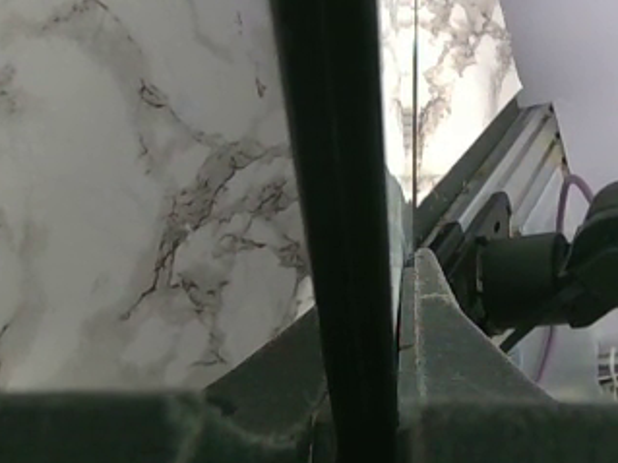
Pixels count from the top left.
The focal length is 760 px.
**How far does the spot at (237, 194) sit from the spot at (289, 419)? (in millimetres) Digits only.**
248

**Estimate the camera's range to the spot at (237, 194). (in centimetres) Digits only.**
31.9

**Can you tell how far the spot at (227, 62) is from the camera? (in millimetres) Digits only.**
323

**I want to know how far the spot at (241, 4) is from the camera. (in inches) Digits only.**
13.2

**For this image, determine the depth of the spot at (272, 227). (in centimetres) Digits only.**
33.8

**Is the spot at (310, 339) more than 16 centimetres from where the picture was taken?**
No

